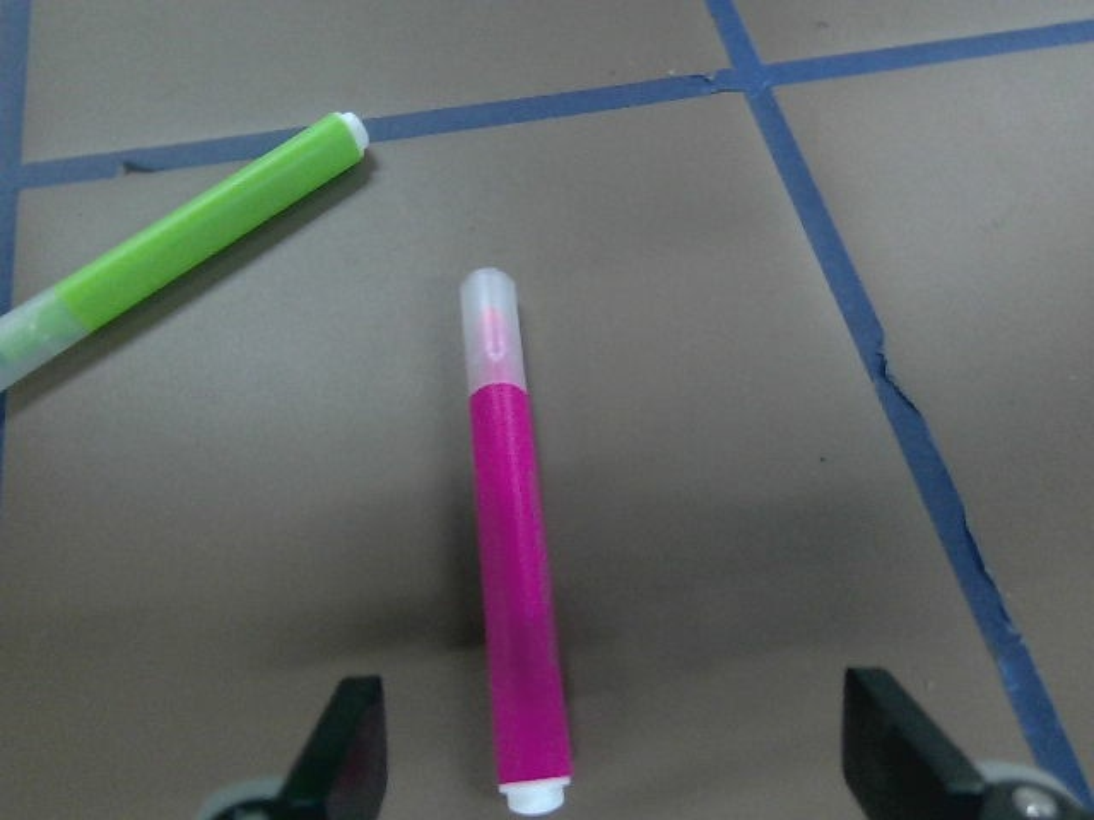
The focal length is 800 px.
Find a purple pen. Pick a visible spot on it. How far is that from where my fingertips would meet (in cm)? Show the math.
Where the fingertips would meet: pixel (608, 696), depth ≈ 16.0 cm
Purple pen: pixel (522, 644), depth ≈ 17.6 cm
Forward = object depth − fingertip depth = 17.6 − 16.0 = 1.6 cm
Right of the fingertips ≈ -1.8 cm
Down from the fingertips ≈ -0.6 cm
Distance = √(forward² + right² + down²) = √(1.6² + (-1.8)² + (-0.6)²) = 2.5 cm
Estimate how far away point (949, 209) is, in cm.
24.6
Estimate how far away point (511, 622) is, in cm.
17.8
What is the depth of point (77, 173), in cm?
24.0
